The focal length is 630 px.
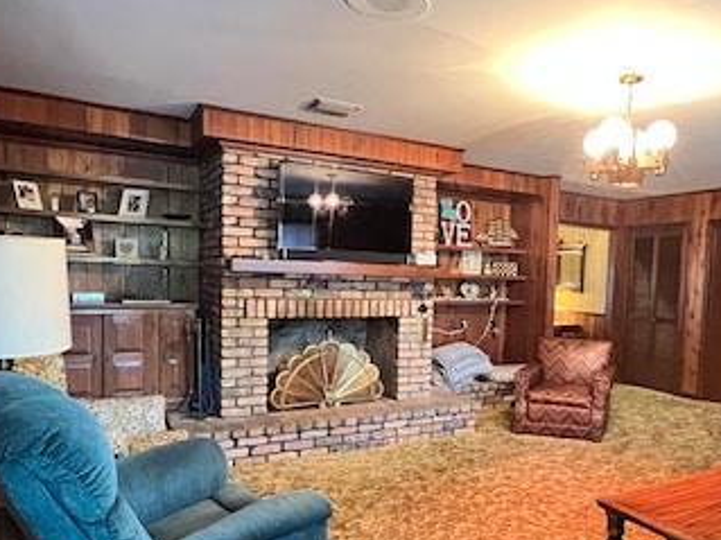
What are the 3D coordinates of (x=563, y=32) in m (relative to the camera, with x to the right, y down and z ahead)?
(0.85, -0.97, 2.55)

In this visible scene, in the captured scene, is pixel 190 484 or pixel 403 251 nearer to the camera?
pixel 190 484

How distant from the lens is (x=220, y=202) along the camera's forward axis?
4.50 meters

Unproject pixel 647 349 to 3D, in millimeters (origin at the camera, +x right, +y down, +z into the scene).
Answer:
(3361, 922, 6775)

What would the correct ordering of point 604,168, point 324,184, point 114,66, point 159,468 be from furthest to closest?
point 324,184 > point 114,66 > point 604,168 > point 159,468

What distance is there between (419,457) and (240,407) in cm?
127

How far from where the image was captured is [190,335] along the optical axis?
15.5ft

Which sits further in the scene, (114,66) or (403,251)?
(403,251)

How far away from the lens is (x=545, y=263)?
19.9ft

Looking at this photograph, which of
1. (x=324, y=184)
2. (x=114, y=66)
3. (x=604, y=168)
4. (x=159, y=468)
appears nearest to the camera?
(x=159, y=468)

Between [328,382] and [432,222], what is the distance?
1510 mm

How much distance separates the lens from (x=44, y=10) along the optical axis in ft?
9.63

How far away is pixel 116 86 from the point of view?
157 inches

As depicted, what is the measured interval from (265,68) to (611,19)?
177 cm

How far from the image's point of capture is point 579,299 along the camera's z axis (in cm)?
778

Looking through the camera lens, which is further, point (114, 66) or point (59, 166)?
point (59, 166)

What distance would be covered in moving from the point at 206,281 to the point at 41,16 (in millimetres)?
2189

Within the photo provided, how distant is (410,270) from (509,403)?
1.95 metres

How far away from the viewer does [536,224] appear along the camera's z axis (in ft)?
20.2

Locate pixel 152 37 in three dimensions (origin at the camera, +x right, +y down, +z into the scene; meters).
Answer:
(-0.89, -1.03, 3.13)

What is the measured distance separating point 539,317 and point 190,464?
446 centimetres

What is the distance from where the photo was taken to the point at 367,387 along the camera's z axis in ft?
16.1

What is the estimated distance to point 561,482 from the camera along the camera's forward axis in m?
3.65
